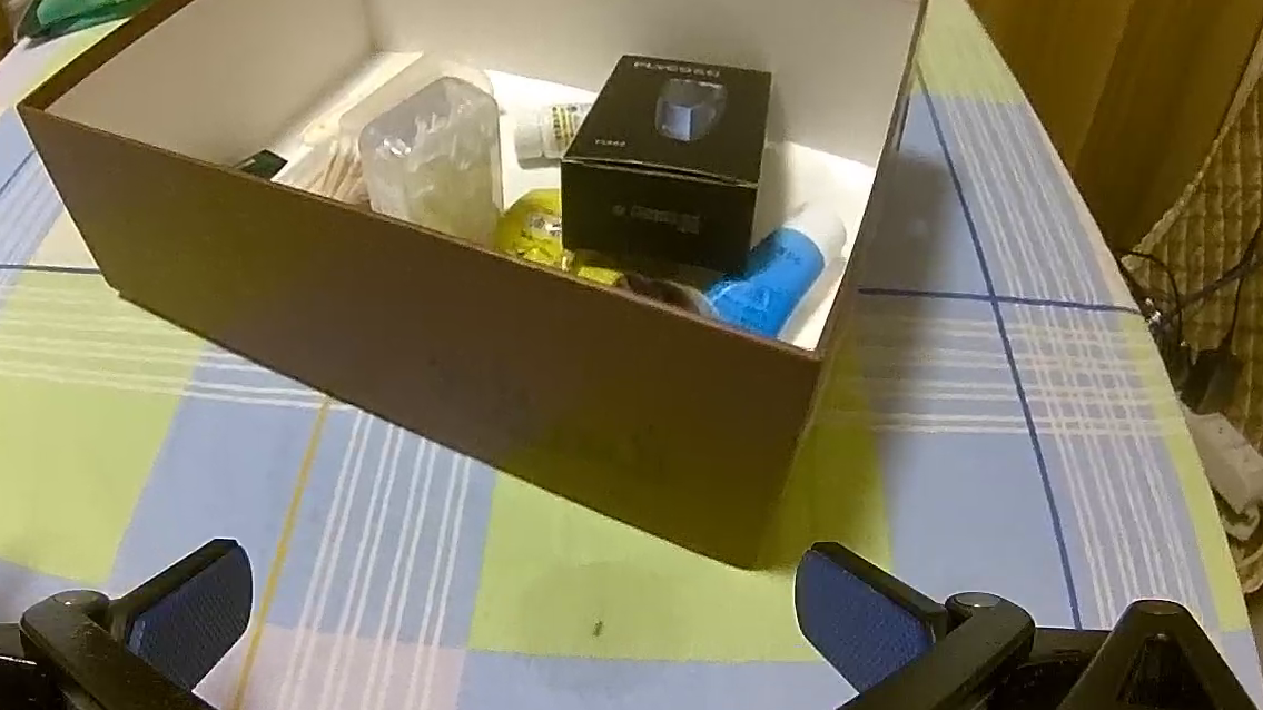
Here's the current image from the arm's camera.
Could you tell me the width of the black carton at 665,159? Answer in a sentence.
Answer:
The true width of the black carton at 665,159 is 0.076 m.
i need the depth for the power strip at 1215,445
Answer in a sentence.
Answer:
Measured from the camera, the power strip at 1215,445 is 0.559 m away.
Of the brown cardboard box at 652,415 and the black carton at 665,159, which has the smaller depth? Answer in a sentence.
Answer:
Of the brown cardboard box at 652,415 and the black carton at 665,159, nearest the camera position is the brown cardboard box.
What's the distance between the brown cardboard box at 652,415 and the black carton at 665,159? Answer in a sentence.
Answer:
The direct distance between the brown cardboard box at 652,415 and the black carton at 665,159 works out to 0.125 m.
